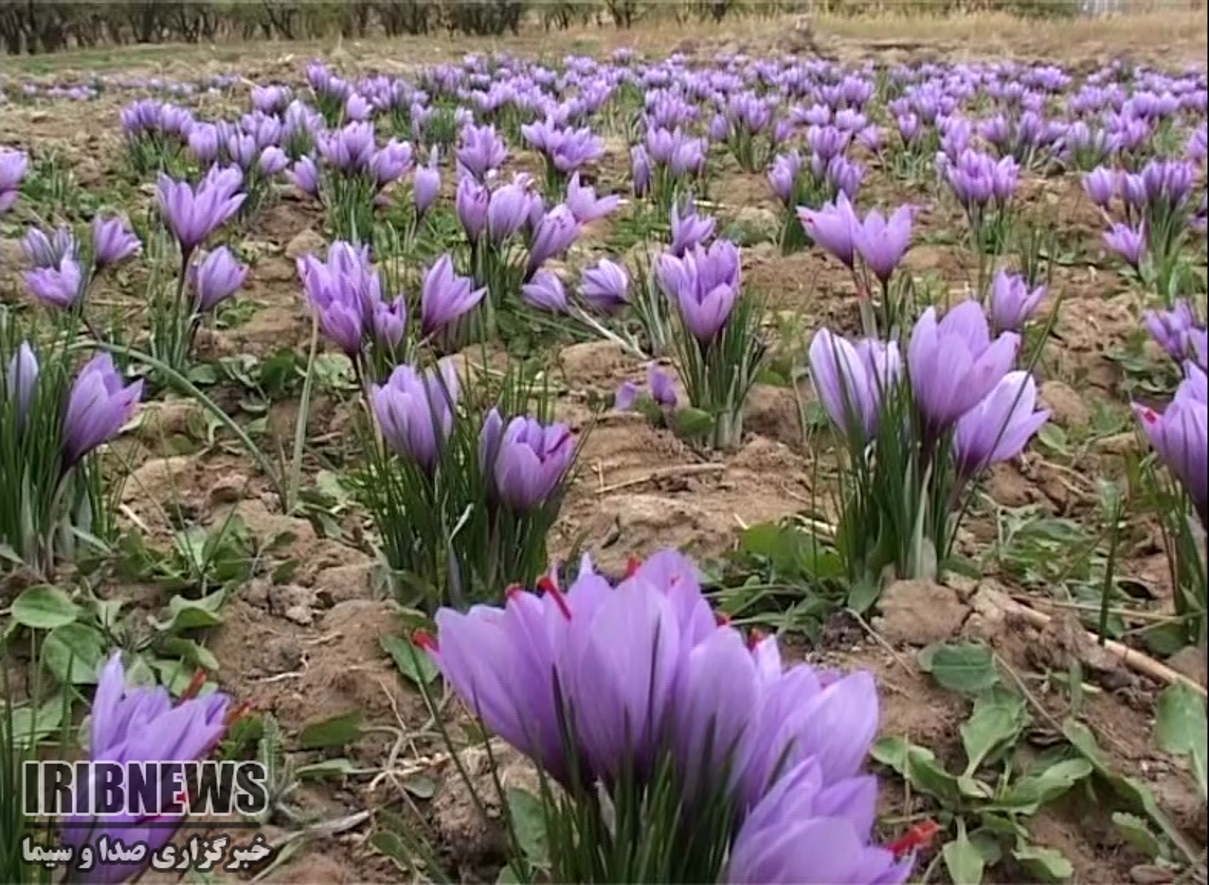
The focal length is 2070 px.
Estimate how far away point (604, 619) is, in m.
0.503
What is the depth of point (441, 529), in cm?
77.8
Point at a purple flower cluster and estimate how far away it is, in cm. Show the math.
Location: (679, 712)
Edges: (444, 610), (910, 859)
Apparent size = sqrt((910 - 444)**2 + (859 - 610)**2) = 528 px
Actual size ~ 12.9 cm
Distance from the camera = focal length * actual size / apparent size = 2070 * 12.9 / 528 = 50.6 cm
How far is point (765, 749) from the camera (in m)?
0.503
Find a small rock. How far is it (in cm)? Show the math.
Location: (920, 613)
Edges: (882, 613), (968, 612)
Apparent size = sqrt((968 - 882)**2 + (613 - 612)**2) = 86 px
Actual size ~ 3.2 cm
Distance from the camera = focal length * actual size / apparent size = 2070 * 3.2 / 86 = 77.0 cm
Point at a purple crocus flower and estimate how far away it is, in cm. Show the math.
Location: (956, 363)
Edges: (928, 424), (980, 308)
Apparent size = sqrt((980 - 928)**2 + (424 - 308)**2) = 127 px
Actual size ~ 4.5 cm
Distance from the camera = focal length * actual size / apparent size = 2070 * 4.5 / 127 = 73.3 cm
